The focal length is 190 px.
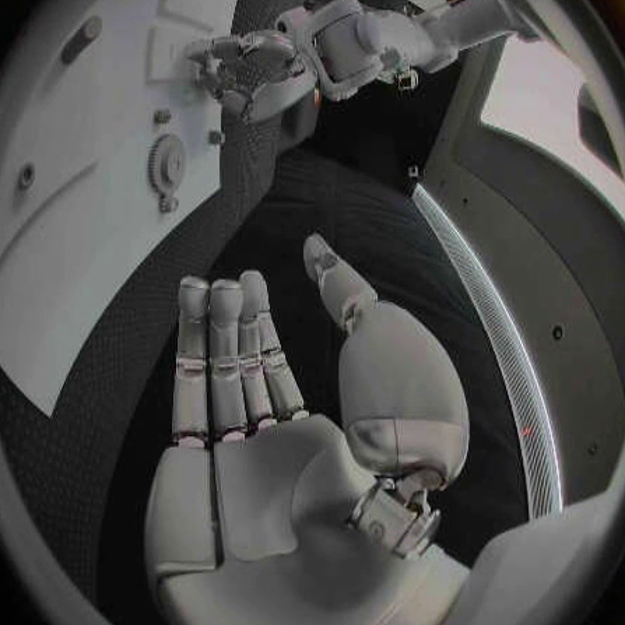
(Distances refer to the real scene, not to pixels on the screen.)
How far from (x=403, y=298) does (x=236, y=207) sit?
1.018 meters

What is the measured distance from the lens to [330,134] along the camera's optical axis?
2.170m

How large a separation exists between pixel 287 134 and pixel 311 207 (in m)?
0.482

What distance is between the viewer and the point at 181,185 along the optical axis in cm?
20.8

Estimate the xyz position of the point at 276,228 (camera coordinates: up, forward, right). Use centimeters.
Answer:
(42.3, 112.2, -22.8)

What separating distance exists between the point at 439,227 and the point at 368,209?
1012 millimetres

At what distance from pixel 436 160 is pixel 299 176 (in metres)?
1.911

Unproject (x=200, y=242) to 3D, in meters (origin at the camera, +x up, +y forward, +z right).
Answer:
(0.109, 0.318, -0.218)

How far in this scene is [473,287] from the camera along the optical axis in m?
1.367

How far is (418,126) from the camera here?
185.7 centimetres

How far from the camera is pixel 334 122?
2.061 meters

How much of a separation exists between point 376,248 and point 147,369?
55.56 inches

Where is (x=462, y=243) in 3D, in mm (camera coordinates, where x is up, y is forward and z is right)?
(558, 1529, 1543)

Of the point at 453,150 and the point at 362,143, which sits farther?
the point at 362,143

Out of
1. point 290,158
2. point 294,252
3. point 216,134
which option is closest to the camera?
point 216,134

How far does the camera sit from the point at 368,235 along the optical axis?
139.6cm

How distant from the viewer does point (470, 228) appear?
1416 millimetres

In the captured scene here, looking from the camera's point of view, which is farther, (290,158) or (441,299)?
(290,158)

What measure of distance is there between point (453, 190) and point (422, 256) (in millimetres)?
951

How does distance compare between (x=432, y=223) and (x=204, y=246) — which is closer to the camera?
(x=204, y=246)

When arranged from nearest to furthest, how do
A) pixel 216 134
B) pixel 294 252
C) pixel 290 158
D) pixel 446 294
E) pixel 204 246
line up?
1. pixel 216 134
2. pixel 204 246
3. pixel 294 252
4. pixel 446 294
5. pixel 290 158

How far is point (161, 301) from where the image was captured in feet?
0.772

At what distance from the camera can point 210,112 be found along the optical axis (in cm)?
20.4
